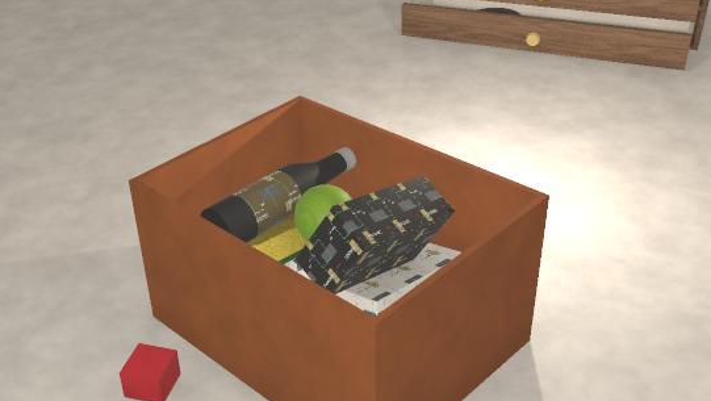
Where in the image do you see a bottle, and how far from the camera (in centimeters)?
[275,196], 105.9 centimeters

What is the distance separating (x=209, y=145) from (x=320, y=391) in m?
0.365

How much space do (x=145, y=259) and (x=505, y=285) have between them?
455mm

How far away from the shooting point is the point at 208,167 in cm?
114.8

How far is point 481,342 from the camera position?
1.034 metres

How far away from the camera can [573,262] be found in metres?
1.280

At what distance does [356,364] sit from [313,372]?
0.272 ft

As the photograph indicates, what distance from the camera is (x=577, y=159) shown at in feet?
4.978

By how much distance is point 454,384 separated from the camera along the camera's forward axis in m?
1.020

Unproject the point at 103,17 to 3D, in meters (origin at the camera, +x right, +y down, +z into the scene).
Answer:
(-0.621, -0.451, 2.124)

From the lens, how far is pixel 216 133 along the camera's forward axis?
1617mm

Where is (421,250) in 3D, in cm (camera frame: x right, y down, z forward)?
(7.9, 6.1, 107.7)

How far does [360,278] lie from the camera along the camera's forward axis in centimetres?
99.8

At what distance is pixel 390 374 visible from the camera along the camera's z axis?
0.896 m
